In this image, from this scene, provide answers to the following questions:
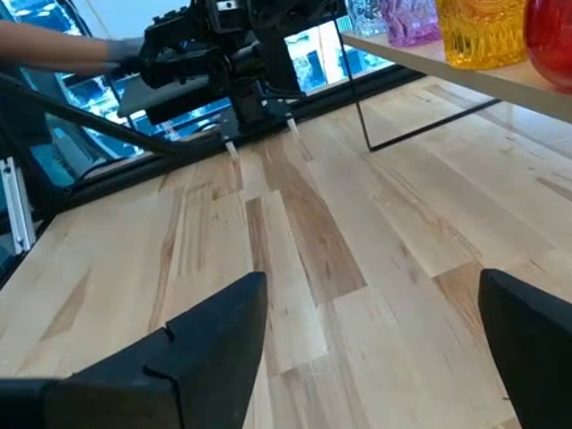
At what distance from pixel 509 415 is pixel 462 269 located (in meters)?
0.118

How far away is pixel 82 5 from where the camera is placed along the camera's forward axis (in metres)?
3.083

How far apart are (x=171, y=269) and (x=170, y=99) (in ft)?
2.276

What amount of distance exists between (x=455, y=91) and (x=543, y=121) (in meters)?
0.190

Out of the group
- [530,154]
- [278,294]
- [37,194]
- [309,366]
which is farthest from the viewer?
[37,194]

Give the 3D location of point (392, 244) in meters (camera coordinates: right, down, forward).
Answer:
(0.092, 0.025, 0.359)

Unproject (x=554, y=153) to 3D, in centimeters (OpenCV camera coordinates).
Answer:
(26.1, -6.0, 38.6)

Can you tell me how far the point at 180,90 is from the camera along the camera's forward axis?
1.063 metres

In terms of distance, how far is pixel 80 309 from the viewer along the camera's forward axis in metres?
0.450

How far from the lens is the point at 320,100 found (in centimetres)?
75.0

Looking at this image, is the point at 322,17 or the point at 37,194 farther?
the point at 37,194

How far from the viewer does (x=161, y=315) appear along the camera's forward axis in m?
0.393

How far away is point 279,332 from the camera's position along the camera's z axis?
31.9cm

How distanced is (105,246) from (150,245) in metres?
0.078

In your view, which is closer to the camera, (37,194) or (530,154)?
(530,154)

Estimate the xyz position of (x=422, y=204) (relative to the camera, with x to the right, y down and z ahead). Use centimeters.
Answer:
(13.0, -0.9, 39.3)

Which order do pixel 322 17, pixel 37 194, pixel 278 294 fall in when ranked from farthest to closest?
pixel 37 194 → pixel 322 17 → pixel 278 294

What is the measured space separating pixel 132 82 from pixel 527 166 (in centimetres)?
120.7

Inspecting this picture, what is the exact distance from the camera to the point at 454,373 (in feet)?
0.775

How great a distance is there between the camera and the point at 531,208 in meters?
0.332

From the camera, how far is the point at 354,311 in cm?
30.9

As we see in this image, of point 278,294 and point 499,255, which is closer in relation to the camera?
point 499,255

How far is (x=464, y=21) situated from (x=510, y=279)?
164mm
